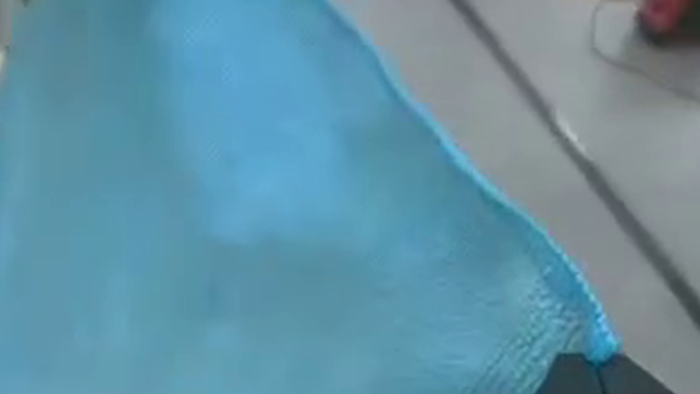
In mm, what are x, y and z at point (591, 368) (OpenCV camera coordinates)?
(30, 22, 93)

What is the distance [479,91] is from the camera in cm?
255.6

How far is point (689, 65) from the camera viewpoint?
300.6 centimetres

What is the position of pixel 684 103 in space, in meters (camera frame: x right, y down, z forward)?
(1.266, -0.362, 2.795)

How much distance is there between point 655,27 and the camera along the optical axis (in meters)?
3.069

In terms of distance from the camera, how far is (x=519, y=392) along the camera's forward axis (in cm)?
10.7

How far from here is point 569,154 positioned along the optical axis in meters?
2.396

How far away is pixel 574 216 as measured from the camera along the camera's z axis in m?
2.178

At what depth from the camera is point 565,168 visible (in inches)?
92.00

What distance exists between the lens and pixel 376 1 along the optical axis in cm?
284.3

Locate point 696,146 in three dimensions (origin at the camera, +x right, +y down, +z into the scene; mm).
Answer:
(1230, -186, 2606)

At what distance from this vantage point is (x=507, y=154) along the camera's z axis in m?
2.327
